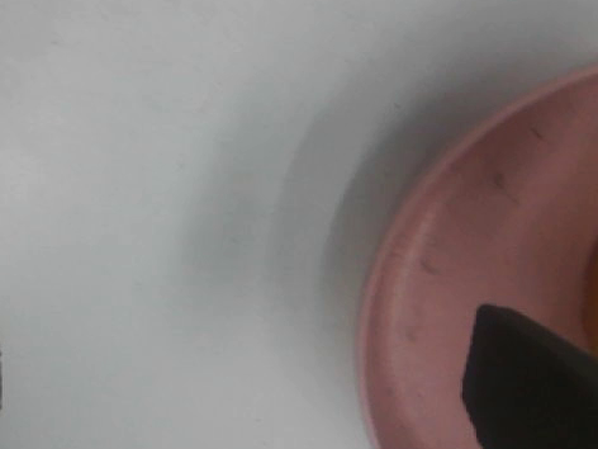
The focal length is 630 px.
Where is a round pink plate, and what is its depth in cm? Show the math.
Location: (461, 292)
Endpoints: (386, 243), (579, 306)
Size in pixels = √((579 - 386)² + (306 - 243)²) = 203 px
Physical size ≈ 7.6 cm
Depth = focal length × physical size / size in pixels = 630 × 7.6 / 203 = 23.6 cm
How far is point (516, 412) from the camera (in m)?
0.10
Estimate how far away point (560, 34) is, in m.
0.22
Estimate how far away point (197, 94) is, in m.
0.21
